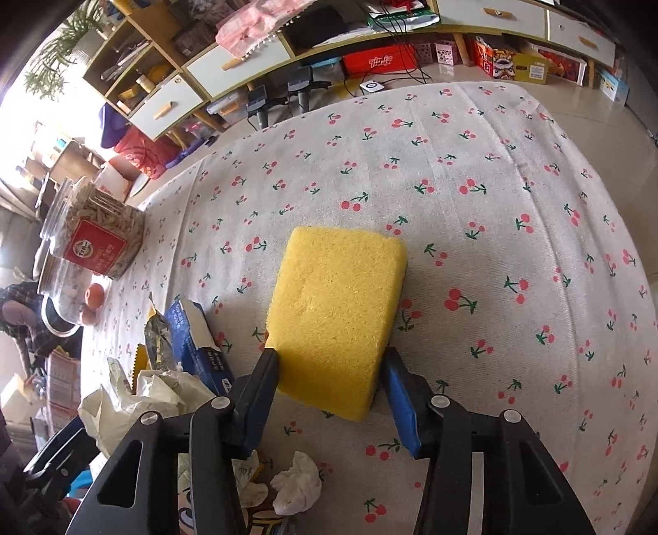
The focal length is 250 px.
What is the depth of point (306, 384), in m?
0.113
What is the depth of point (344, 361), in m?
0.107
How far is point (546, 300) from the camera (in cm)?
10.1
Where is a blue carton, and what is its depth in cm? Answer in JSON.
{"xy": [198, 342], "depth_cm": 14.8}
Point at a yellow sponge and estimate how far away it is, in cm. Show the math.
Pixel: (337, 313)
Edges: (308, 405), (353, 229)
Apparent span = √((353 − 308)² + (405 − 229)²) = 182 px
Actual span ≈ 8.7 cm
Depth = focal length × actual span / apparent span = 250 × 8.7 / 182 = 12.0 cm
